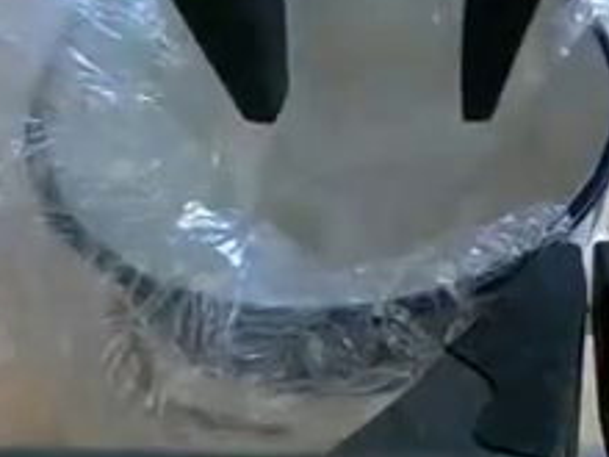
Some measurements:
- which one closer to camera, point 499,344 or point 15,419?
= point 499,344
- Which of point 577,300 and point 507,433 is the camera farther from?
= point 577,300
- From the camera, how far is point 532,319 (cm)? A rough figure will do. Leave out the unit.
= 8
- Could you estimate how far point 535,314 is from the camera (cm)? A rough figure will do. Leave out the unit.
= 8
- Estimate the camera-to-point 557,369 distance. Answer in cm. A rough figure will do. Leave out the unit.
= 7
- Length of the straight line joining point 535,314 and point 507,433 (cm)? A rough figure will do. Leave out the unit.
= 2
